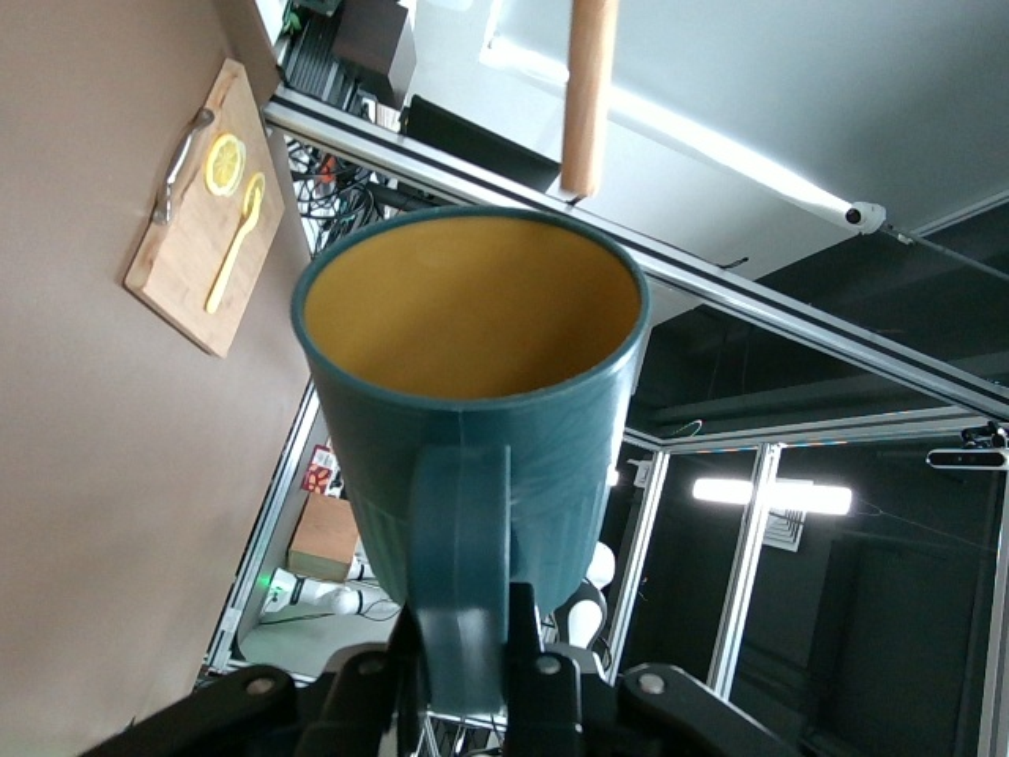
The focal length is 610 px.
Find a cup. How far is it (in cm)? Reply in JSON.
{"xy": [470, 338], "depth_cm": 18.2}
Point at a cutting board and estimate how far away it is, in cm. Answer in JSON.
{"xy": [180, 256], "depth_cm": 58.2}
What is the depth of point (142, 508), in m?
0.774
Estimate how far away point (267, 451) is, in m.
1.591
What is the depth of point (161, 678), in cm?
124.8
